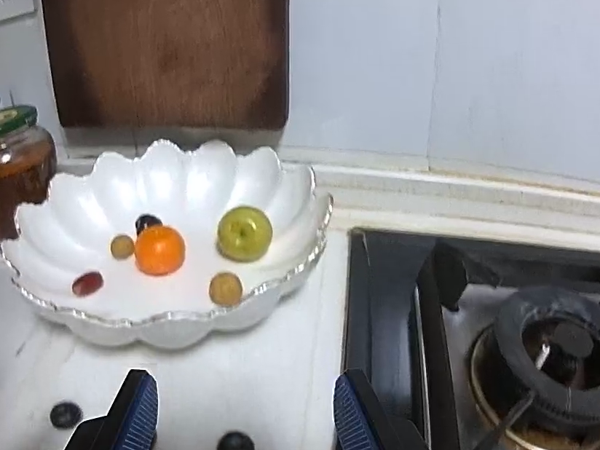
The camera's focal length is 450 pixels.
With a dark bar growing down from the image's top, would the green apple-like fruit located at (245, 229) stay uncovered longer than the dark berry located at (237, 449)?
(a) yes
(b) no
(b) no

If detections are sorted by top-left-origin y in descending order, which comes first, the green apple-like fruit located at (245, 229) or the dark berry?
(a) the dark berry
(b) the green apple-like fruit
(a) the dark berry

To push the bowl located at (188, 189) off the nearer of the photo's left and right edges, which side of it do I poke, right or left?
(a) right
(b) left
(a) right

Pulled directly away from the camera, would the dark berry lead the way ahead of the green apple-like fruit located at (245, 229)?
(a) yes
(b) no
(b) no

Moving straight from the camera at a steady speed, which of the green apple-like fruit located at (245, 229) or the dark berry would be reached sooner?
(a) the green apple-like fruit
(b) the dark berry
(b) the dark berry

